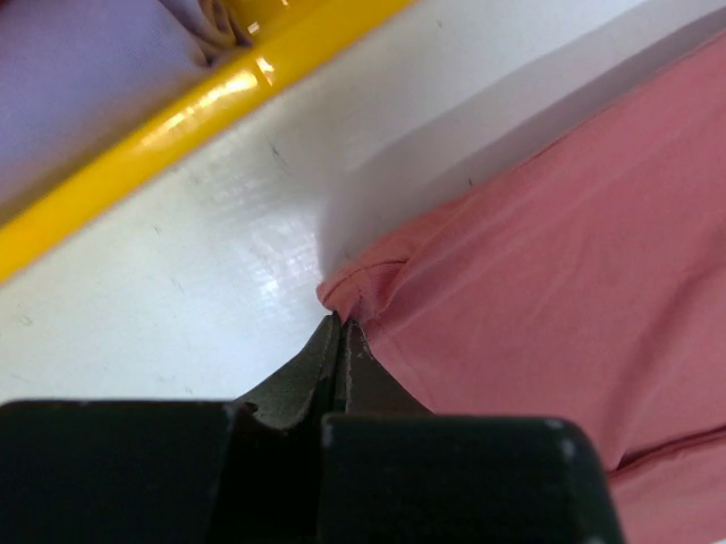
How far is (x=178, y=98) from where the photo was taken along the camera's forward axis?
12.3 cm

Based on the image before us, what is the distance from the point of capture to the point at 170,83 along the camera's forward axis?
11.7cm

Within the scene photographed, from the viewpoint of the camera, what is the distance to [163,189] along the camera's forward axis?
18.6 cm

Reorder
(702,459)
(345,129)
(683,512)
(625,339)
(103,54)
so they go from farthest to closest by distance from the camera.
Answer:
(683,512) > (702,459) > (625,339) > (345,129) > (103,54)

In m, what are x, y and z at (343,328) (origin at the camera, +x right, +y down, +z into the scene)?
(-0.005, 0.016, 0.131)

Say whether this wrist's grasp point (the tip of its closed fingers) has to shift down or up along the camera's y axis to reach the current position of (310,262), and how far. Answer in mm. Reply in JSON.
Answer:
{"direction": "up", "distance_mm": 24}

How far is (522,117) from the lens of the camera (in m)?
0.186

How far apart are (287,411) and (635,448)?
0.283 m

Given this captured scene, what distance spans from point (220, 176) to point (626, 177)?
0.179 metres

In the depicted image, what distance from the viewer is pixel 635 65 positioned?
18.1cm

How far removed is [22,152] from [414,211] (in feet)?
0.463

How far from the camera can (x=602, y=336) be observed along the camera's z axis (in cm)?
23.0

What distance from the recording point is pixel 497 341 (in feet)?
0.736

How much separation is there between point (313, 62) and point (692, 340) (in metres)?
0.238

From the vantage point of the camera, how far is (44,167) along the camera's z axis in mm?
127

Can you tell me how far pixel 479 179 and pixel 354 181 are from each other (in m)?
0.055

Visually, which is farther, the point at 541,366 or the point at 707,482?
the point at 707,482

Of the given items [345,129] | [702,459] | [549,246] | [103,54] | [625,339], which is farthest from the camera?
[702,459]

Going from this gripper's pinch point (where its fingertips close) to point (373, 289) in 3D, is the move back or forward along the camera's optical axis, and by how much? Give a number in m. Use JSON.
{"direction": "forward", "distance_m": 0.043}

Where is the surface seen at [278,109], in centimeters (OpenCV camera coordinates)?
(-3.3, -6.6, 17.7)

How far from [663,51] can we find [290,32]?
0.159 m

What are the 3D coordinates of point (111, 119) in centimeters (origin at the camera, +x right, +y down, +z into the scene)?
(-6.9, -4.3, 12.1)

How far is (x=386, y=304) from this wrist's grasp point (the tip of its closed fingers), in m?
0.050

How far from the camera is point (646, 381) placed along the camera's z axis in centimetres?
24.0

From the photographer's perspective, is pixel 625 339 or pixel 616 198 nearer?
pixel 616 198

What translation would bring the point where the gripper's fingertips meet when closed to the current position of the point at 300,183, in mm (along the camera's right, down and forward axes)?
(-20, -57, 41)

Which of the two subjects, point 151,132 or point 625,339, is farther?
point 625,339
